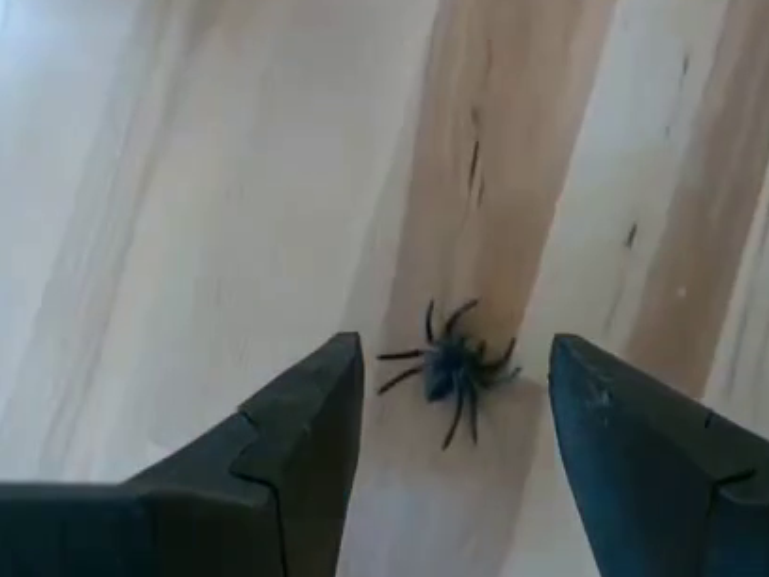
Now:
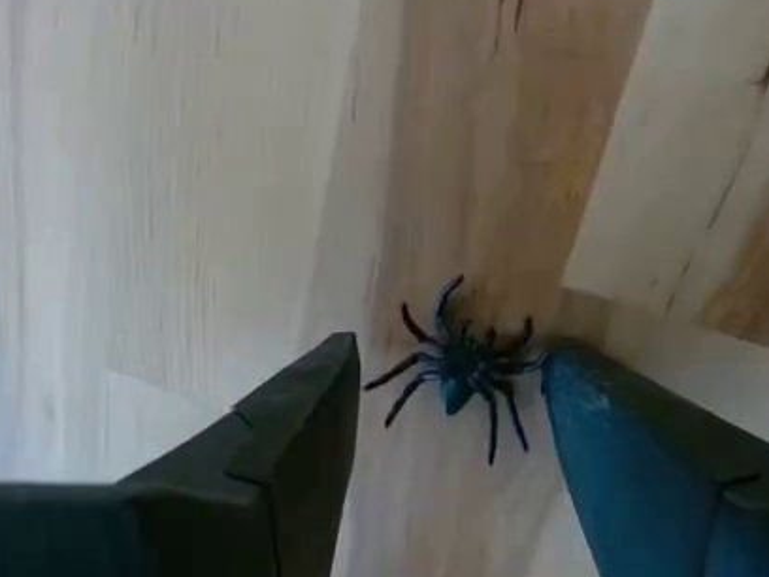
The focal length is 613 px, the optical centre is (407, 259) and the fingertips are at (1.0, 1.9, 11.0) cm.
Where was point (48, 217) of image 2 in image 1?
[134, 313]
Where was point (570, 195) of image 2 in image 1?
[513, 308]
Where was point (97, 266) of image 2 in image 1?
[163, 347]
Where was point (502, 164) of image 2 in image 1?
[470, 284]
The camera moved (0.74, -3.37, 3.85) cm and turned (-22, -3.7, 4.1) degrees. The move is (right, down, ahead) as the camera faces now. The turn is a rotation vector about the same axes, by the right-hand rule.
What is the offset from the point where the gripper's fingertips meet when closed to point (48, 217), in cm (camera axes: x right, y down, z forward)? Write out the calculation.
Match in image 1: (134, 313)
Lens distortion: small
Without the rotation = (134, 313) rotated by (22, 3.7, -4.1) degrees = (168, 93)
Disparity in y = 93 - 217 = -124 px
Pixels from centre = 93 - 259 = -166 px
Depth = (focal length × move down - pixels from centre × move ahead) / disparity = (613 × (-3.37) - (-166) × 3.85) / (-124) = (-2065.81 - (-639.1)) / (-124) = -1426.71 / (-124) = 11.5 cm
Right of the camera = (x - centre x) × depth / focal length = (48 - 407) × 11.5 / 613 = -6.7 cm
Down from the camera = (y - centre y) × depth / focal length = (217 - 259) × 11.5 / 613 = -0.8 cm
From the fingertips = (right, down, depth) - fingertips = (-6.7, -0.8, 11.5) - (1.0, 1.9, 11.0) = (-7.7, -2.7, 0.5) cm
If I closed now, would that point be between the fingertips? no
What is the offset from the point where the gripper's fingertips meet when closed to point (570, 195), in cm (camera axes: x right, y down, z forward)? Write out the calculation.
Match in image 1: (513, 308)
Lens distortion: small
Without the rotation = (513, 308) rotated by (22, 3.7, -4.1) degrees = (555, 56)
Disparity in y = 56 - 195 = -139 px
Pixels from centre = 56 - 259 = -203 px
Depth = (focal length × move down - pixels from centre × move ahead) / disparity = (613 × (-3.37) - (-203) × 3.85) / (-139) = (-2065.81 - (-781.55)) / (-139) = -1284.26 / (-139) = 9.2 cm
Right of the camera = (x - centre x) × depth / focal length = (570 - 407) × 9.2 / 613 = 2.4 cm
Down from the camera = (y - centre y) × depth / focal length = (195 - 259) × 9.2 / 613 = -1.0 cm
From the fingertips = (right, down, depth) - fingertips = (2.4, -1.0, 9.2) - (1.0, 1.9, 11.0) = (1.4, -2.9, -1.8) cm
If I closed now, would that point be between the fingertips? no
